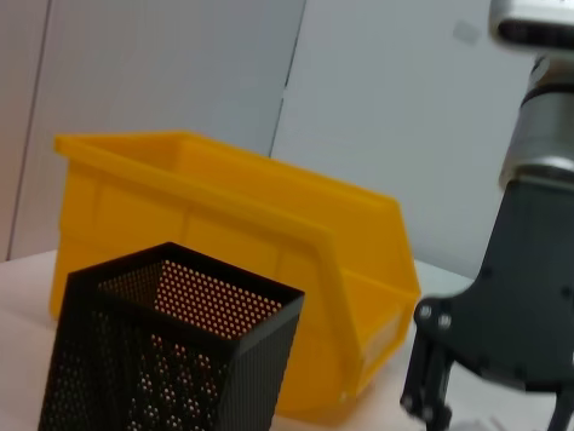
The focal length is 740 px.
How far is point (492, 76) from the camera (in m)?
0.841
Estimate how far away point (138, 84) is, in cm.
63.8
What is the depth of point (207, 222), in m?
0.424
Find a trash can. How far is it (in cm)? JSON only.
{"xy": [236, 223], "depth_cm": 41.7}
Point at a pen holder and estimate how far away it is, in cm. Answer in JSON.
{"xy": [164, 368], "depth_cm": 26.9}
